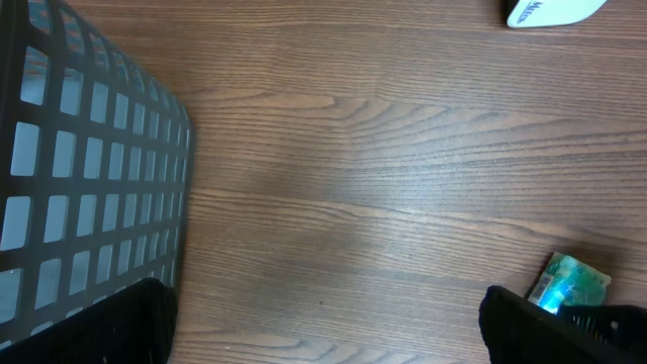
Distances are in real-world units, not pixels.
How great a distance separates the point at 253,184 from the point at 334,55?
18.1 cm

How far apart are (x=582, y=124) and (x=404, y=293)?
275 mm

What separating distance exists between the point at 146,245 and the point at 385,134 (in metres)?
0.27

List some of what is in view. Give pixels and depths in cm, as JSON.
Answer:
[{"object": "basket", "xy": [91, 173], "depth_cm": 20.9}]

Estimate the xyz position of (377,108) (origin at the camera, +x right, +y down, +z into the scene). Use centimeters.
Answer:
(6.1, -8.6, 38.2)

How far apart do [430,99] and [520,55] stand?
113mm

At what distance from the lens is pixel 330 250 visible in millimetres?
381

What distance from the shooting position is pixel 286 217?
38.6 cm

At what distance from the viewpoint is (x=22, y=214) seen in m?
0.16

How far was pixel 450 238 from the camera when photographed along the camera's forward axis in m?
0.37

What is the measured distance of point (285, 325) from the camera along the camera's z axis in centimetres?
38.3

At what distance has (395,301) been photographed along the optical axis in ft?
1.23

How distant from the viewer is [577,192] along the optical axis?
0.36m

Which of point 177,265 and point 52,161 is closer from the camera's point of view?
point 52,161

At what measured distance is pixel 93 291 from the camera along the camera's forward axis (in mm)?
220

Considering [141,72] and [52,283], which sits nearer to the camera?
[52,283]

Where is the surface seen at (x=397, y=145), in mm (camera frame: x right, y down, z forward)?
(83, -44, 378)

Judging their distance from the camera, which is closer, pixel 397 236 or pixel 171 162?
pixel 171 162
